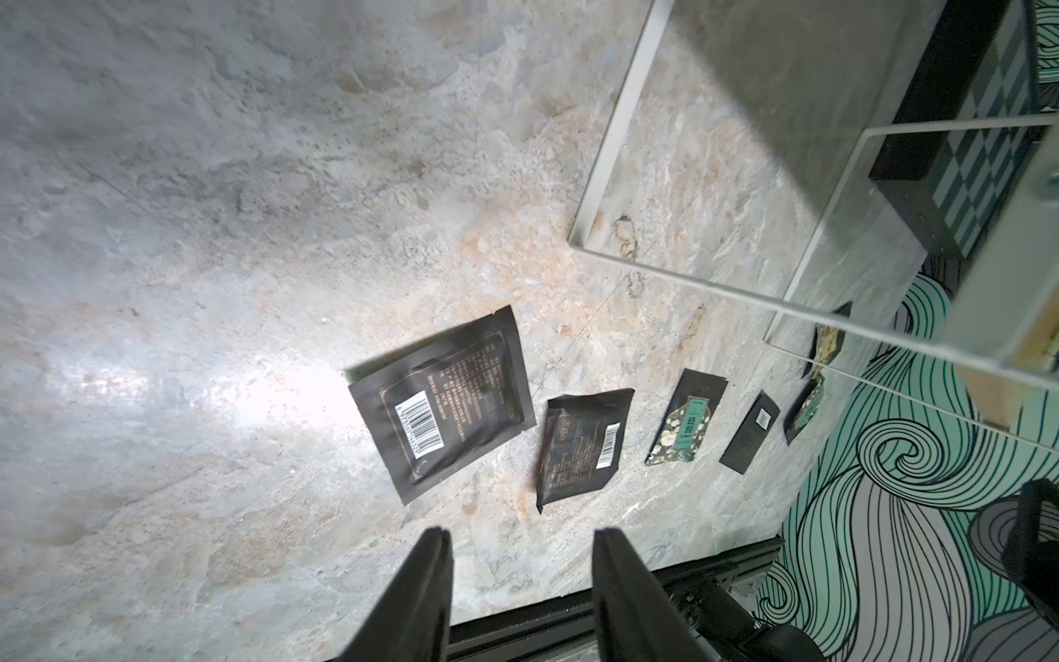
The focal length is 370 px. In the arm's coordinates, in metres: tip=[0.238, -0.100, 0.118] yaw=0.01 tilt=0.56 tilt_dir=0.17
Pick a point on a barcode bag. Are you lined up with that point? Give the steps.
Barcode bag: pixel (443, 405)
Spot straight below the gripper: (405, 372)
Offset right in the picture ≈ 0.018 m
Offset up in the picture ≈ -0.023 m
Picture right, in the arm's axes = (cos(yaw), sin(yaw)) = (cos(0.01), sin(0.01)) = (1.000, 0.010)
Picture up, in the arm's axes = (-sin(yaw), cos(yaw)) = (-0.010, 1.000)
Move = offset right × picture right + offset up × picture up = 0.018 × (1.000, 0.010) + (-0.023) × (-0.010, 1.000) = (0.018, -0.023) m
New position = tip + move = (0.238, -0.100) + (0.018, -0.023) = (0.256, -0.123) m
Length of the move = √(0.018² + (-0.023)²) = 0.029 m
Lined up (within 0.02 m)? 0.029 ≥ 0.02, so no
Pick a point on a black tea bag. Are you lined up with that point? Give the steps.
Black tea bag: pixel (700, 389)
Spot straight below the gripper: (405, 372)
Offset right in the picture ≈ 0.256 m
Offset up in the picture ≈ -0.087 m
Picture right, in the arm's axes = (cos(yaw), sin(yaw)) = (cos(0.01), sin(0.01)) = (1.000, 0.010)
Picture up, in the arm's axes = (-sin(yaw), cos(yaw)) = (-0.010, 1.000)
Move = offset right × picture right + offset up × picture up = 0.256 × (1.000, 0.010) + (-0.087) × (-0.010, 1.000) = (0.257, -0.084) m
New position = tip + move = (0.238, -0.100) + (0.257, -0.084) = (0.495, -0.184) m
Length of the move = √(0.257² + (-0.084)²) = 0.270 m
Lined up (within 0.02 m)? 0.270 ≥ 0.02, so no
